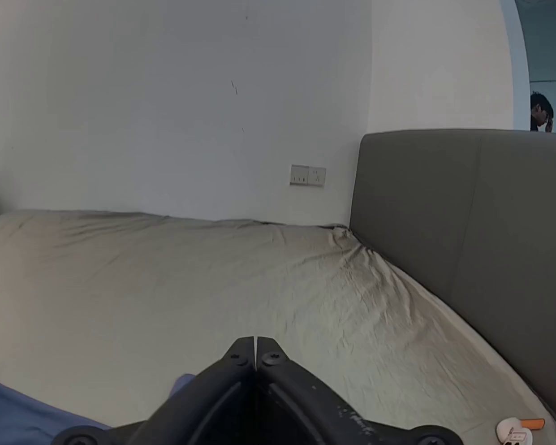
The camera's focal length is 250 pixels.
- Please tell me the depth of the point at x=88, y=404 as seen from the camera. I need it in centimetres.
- 22.8 centimetres.
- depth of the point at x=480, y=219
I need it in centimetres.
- Somewhere near 49.3 centimetres.
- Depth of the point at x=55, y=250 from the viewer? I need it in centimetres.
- Somewhere near 64.1 centimetres.
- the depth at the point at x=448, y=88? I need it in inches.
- Looks like 25.2 inches.
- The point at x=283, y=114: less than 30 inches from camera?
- No
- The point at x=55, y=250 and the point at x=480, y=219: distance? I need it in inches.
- About 49.5 inches.
